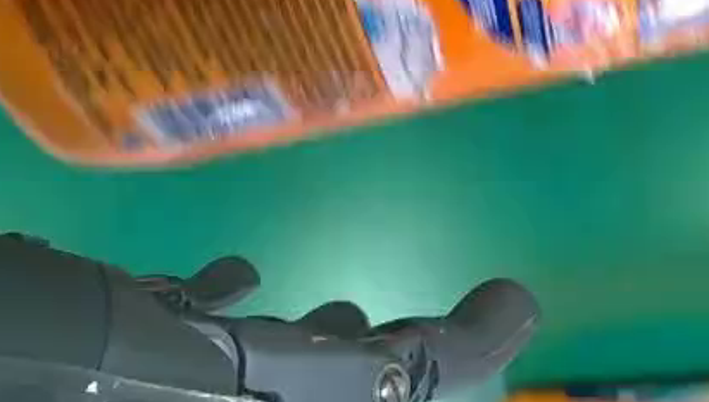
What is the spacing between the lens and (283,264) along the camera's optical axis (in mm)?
311

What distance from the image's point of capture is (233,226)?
0.957ft

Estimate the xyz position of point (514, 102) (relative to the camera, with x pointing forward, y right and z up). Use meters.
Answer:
(0.229, 0.049, 0.031)

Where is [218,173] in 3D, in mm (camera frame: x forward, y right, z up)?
(265, -49, 10)

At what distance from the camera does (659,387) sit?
37.2 cm

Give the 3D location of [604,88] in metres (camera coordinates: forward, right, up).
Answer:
(0.222, 0.075, 0.034)

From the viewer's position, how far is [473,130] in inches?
9.44

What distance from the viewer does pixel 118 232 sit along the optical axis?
300 mm

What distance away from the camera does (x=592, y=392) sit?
380mm

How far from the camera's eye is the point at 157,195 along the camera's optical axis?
0.279 metres

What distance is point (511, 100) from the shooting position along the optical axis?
0.229 metres

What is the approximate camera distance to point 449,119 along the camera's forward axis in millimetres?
236
